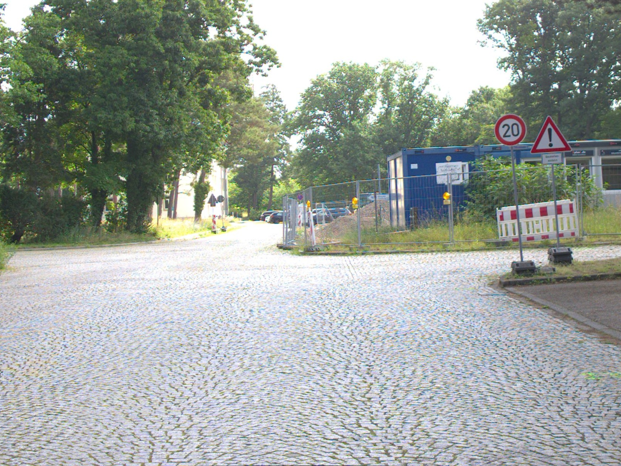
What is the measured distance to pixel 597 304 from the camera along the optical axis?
19207 mm

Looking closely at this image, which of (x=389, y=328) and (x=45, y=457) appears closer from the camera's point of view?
(x=45, y=457)

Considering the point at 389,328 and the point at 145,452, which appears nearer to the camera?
the point at 145,452

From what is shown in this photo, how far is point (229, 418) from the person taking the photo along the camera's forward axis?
945cm

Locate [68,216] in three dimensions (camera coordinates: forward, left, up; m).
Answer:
(72.55, 13.25, 0.90)

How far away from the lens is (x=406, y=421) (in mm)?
9387

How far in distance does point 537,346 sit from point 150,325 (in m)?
5.22

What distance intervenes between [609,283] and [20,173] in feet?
174

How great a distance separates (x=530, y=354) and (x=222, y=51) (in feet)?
200

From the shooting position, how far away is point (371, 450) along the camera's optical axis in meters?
8.28

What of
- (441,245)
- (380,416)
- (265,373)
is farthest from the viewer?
(441,245)

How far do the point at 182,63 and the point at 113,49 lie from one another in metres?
4.08

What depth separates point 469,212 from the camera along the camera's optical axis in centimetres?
4158

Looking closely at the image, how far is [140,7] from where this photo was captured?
237 feet

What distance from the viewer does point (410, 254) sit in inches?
1401

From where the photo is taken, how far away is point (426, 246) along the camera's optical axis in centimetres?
3657

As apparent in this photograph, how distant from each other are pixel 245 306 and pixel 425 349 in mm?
6140

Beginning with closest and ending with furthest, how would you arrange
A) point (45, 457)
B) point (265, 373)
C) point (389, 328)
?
point (45, 457) → point (265, 373) → point (389, 328)

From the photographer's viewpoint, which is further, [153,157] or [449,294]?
[153,157]

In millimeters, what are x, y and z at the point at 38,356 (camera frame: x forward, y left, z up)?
(13606, 2790, -1255)

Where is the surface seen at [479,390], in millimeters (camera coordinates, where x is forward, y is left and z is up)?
(10855, -1379, -1275)

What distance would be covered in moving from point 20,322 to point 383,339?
5.77 metres

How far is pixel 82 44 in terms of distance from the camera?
7423cm
